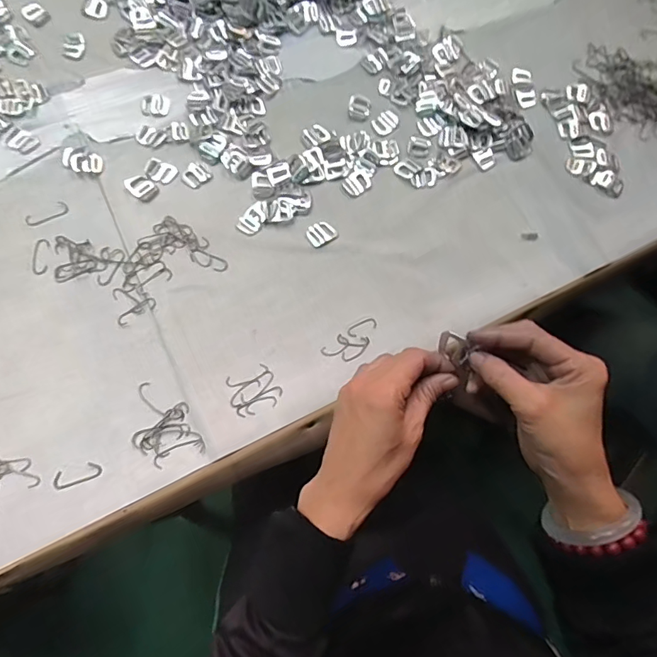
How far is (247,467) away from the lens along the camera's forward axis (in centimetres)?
45.3

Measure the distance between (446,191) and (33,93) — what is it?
51.7 centimetres

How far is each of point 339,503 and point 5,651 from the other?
1195mm

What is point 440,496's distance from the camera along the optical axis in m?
0.487

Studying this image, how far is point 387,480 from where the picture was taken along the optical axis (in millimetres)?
304

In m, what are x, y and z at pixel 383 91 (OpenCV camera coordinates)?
(0.071, -0.307, 0.598)

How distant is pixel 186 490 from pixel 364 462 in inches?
8.66

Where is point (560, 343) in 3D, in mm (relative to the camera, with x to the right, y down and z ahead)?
(155, 10, 309)

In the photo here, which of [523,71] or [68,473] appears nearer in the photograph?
[68,473]

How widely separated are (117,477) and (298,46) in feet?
1.864

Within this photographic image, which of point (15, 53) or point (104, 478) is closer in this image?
point (104, 478)

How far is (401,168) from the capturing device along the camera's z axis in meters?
0.560

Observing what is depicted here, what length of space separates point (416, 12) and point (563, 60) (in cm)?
21.1

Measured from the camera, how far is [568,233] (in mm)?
547

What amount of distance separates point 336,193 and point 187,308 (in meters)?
0.218

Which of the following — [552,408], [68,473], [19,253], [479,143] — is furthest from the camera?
[479,143]

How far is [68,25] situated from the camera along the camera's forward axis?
0.610m

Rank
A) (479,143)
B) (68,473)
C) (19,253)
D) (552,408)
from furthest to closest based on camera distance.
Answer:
(479,143) > (19,253) > (68,473) > (552,408)

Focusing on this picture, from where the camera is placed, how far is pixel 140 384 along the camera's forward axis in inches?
18.31

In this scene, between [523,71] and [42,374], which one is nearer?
[42,374]

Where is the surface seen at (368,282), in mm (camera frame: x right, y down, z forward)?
(45, -52, 515)

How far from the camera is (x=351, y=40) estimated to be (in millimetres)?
621

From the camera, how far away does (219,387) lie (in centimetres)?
46.6
